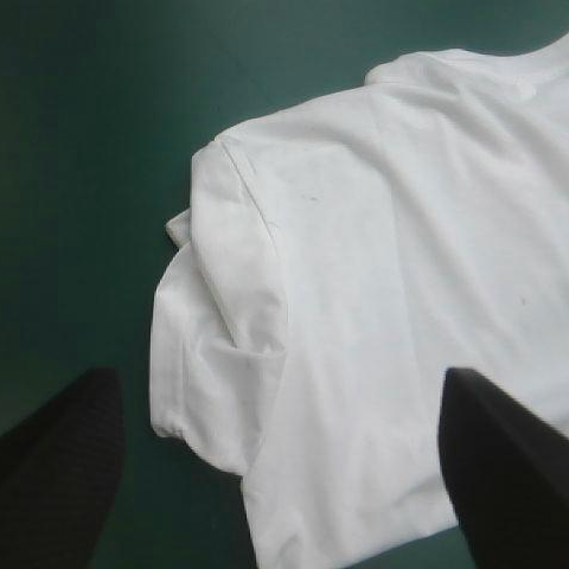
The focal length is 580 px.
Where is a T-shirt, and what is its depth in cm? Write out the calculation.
Pixel: (428, 273)
Opposite edges: (407, 55), (407, 542)
Size in pixels = 542 - 55 = 487 px
Physical size ≈ 32.9 cm
Distance from the camera = focal length · physical size / size in pixels = 580 · 32.9 / 487 = 39.2 cm
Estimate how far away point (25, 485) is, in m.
0.078
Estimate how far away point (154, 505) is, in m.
0.347
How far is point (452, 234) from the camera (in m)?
0.397
